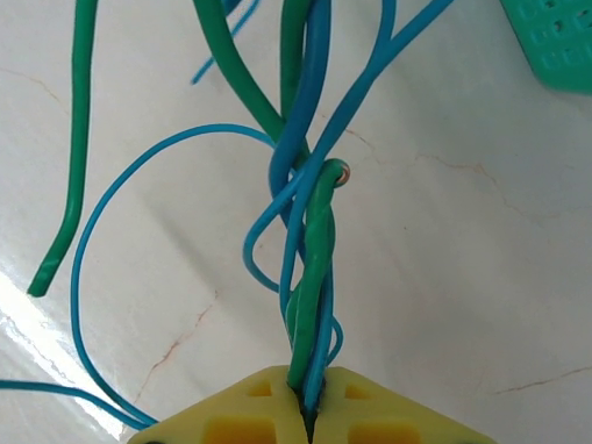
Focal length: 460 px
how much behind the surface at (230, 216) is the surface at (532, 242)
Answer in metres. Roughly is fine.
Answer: 0.03 m
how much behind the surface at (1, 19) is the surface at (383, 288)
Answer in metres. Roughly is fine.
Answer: 0.04 m
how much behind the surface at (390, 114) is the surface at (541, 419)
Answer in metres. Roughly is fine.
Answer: 0.03 m
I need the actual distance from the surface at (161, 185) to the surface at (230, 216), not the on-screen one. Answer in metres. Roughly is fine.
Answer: 0.03 m
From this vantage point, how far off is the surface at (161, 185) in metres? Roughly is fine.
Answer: 0.17 m
